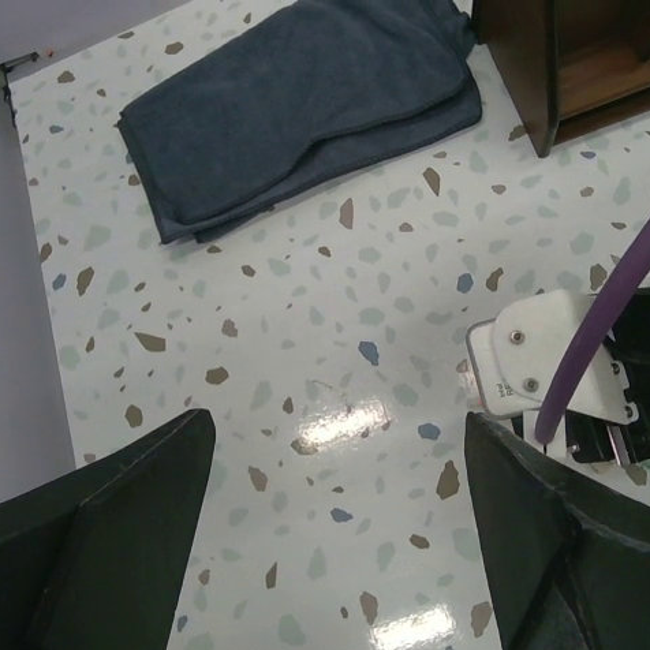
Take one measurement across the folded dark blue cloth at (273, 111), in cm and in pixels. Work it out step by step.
Actual size ≈ 30.9 cm
Endpoints: (138, 170), (467, 27)
Apparent size = sqrt((467 - 138)^2 + (170 - 27)^2) = 359 px
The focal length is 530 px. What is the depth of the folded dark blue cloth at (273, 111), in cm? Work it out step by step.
Distance = focal length * actual size / apparent size = 530 * 30.9 / 359 = 45.6 cm
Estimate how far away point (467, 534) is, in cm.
36.2
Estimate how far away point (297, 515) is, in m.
0.385
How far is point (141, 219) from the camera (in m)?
0.470
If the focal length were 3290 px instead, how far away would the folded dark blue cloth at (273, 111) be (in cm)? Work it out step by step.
Distance = focal length * actual size / apparent size = 3290 * 30.9 / 359 = 283.2 cm
